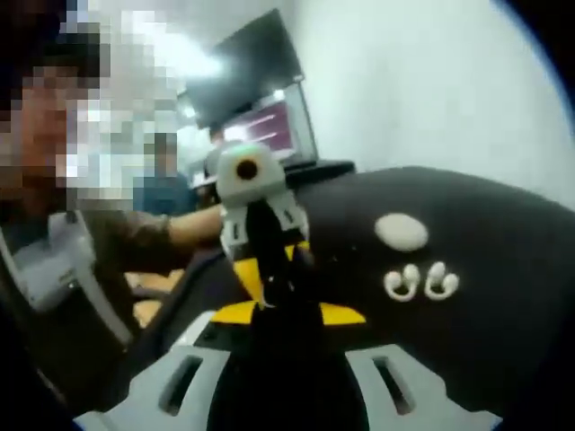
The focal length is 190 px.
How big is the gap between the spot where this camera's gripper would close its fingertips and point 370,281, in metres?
0.06

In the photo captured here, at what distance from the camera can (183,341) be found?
89 millimetres

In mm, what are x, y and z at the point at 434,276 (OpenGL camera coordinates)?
(107, -44, -104)

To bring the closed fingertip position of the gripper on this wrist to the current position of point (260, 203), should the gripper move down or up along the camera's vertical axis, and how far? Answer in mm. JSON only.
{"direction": "up", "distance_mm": 70}

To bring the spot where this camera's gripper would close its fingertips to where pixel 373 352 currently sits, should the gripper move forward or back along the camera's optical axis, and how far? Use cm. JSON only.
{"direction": "back", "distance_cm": 7.7}

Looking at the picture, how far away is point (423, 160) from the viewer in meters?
0.58

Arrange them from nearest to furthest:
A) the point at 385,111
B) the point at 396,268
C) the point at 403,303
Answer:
the point at 403,303 < the point at 396,268 < the point at 385,111

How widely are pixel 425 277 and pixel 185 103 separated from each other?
2.95 meters

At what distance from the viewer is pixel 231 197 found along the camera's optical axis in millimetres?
206

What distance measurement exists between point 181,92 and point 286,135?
2360 mm

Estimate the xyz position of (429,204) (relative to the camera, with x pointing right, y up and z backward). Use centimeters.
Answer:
(23.5, 2.0, -25.5)

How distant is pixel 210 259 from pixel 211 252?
25mm

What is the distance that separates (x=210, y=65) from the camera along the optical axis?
0.63 meters

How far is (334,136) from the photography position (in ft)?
4.76

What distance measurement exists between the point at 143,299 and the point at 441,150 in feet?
3.48

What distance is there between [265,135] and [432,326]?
0.79 metres

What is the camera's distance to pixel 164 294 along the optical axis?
0.39 m

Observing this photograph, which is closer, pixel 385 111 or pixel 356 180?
pixel 356 180

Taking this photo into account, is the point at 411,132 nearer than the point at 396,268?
No

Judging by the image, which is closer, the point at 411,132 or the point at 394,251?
the point at 394,251

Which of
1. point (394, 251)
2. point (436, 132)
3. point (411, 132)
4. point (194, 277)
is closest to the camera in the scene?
point (394, 251)

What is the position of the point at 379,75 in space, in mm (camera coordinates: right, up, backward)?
(406, 628, -603)

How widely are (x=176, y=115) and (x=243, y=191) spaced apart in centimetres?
278.9

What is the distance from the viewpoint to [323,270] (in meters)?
0.18

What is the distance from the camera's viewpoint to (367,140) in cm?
97.8

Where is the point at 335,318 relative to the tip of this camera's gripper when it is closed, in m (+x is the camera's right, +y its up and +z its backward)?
(0.012, 0.004, 0.044)

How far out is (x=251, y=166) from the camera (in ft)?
0.63
